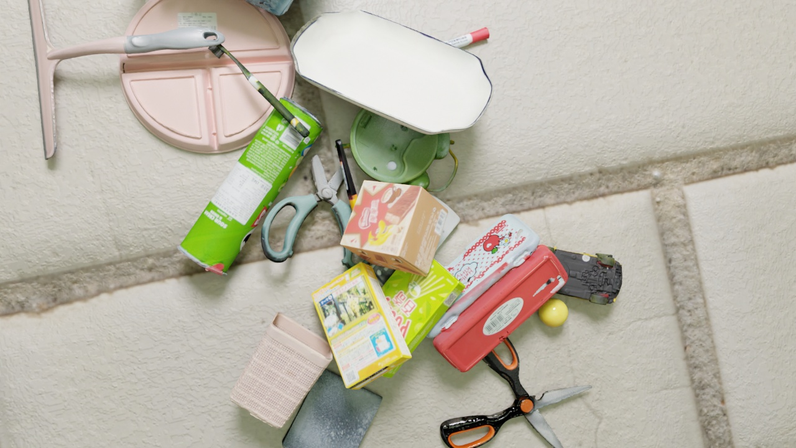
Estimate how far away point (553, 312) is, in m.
0.79
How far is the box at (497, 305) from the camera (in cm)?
77.9
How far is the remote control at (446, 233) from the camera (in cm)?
79.1
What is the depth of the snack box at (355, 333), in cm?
73.3
